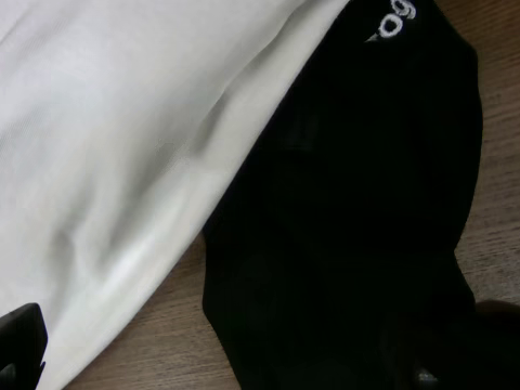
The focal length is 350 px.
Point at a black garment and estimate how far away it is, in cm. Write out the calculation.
Position in the image: (336, 223)
Edge pixels: (226, 192), (471, 196)
Apparent size = sqrt((471 - 226)^2 + (196 - 192)^2) = 245 px
Real size: about 11.3 cm
Distance = focal length * real size / apparent size = 350 * 11.3 / 245 = 16.1 cm
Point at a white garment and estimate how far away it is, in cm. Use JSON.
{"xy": [129, 88], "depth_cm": 16.6}
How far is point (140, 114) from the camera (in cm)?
16.6
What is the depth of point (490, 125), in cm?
15.6
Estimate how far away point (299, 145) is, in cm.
16.8
